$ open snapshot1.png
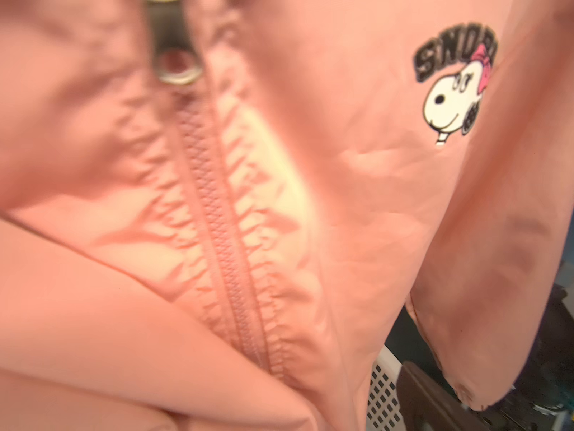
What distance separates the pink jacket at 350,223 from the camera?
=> approximately 14.2 cm
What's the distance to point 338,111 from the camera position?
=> approximately 10.4 cm
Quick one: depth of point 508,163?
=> approximately 19.4 cm
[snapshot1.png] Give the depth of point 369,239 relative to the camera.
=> approximately 15.0 cm
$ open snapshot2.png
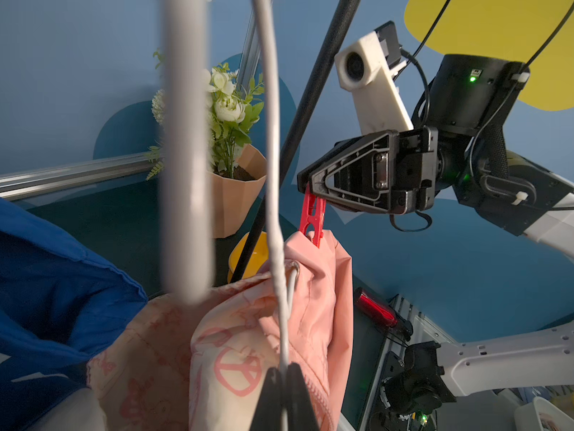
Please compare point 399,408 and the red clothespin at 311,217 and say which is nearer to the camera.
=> the red clothespin at 311,217
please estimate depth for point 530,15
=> approximately 45.5 cm
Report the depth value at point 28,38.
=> approximately 35.7 cm
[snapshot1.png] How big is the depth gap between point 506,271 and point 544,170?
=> approximately 3.4 cm
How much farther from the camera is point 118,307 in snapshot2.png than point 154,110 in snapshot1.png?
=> 9.6 cm
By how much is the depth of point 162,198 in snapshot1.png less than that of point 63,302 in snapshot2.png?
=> 9.8 cm
